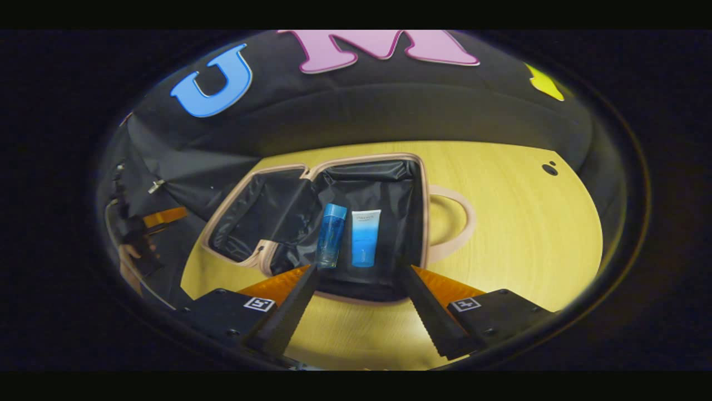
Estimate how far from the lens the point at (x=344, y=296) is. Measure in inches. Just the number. 7.6
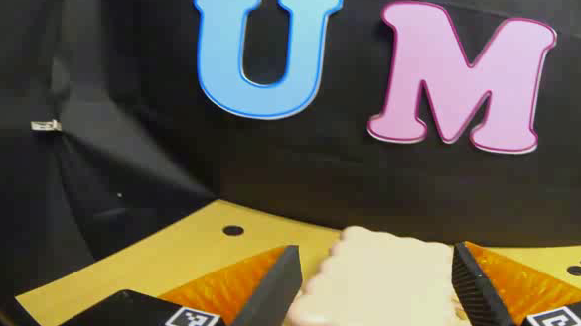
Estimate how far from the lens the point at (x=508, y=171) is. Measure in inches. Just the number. 22.3
